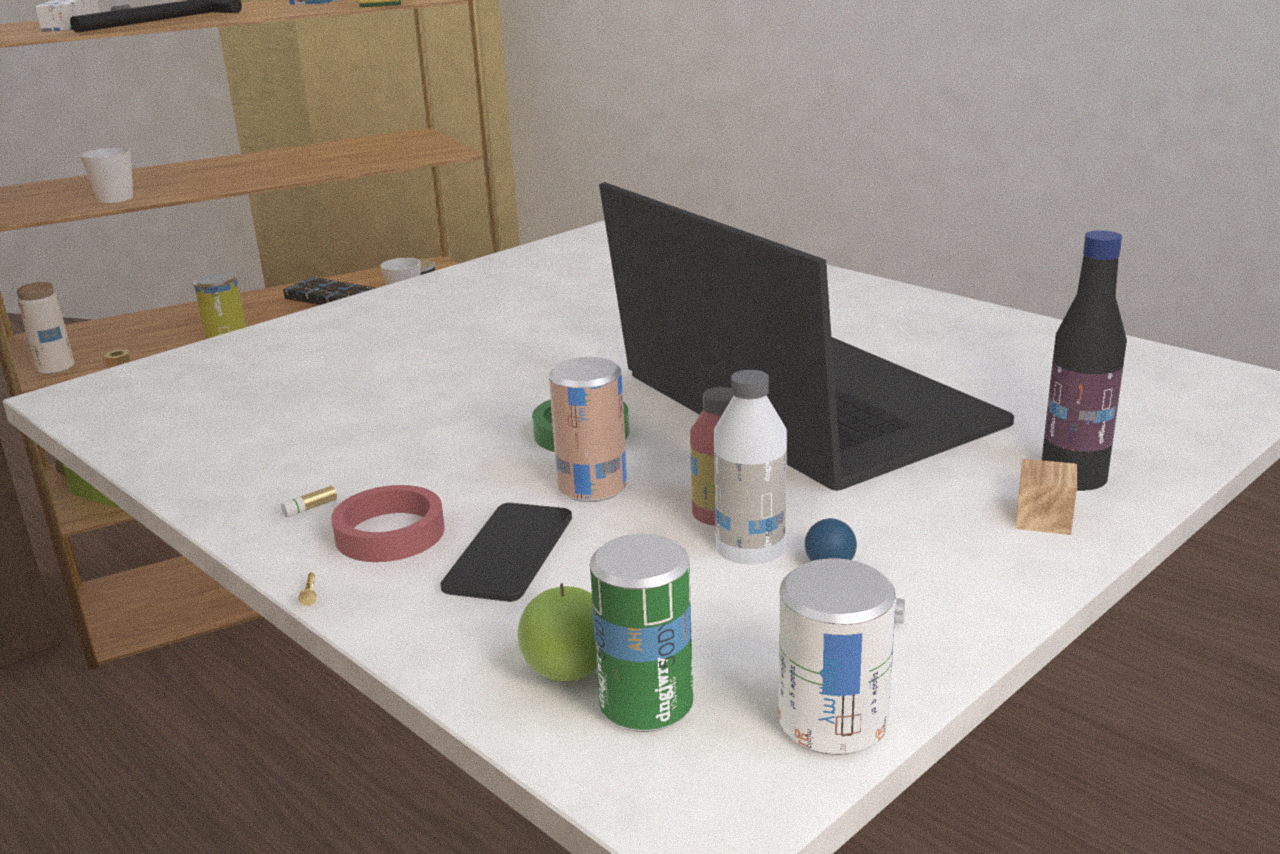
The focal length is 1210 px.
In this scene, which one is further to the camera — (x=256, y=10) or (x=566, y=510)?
(x=256, y=10)

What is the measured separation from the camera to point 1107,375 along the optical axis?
3.466 ft

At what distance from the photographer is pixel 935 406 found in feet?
4.116

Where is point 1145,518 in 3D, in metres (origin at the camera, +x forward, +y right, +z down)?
(1.055, 0.440, 0.080)

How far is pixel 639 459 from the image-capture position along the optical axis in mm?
1199

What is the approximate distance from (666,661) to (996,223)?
246.6 cm

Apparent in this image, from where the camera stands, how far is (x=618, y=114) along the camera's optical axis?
3182 millimetres

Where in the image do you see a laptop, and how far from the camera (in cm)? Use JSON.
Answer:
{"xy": [778, 326], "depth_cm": 109.6}

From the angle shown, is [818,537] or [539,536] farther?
[539,536]

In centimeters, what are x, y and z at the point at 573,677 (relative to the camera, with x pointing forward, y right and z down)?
(86.0, -4.7, 17.8)

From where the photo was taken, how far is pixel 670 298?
124.6cm

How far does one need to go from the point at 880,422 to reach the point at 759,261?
0.242m

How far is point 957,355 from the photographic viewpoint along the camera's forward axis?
1409mm

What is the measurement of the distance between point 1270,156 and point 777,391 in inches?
85.44

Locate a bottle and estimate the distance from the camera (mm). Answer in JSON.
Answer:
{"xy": [1088, 368], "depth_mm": 1055}

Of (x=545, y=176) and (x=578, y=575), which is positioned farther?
(x=545, y=176)

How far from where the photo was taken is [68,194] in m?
2.086

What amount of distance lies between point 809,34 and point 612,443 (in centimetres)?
213.7

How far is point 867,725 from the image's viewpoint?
785 mm
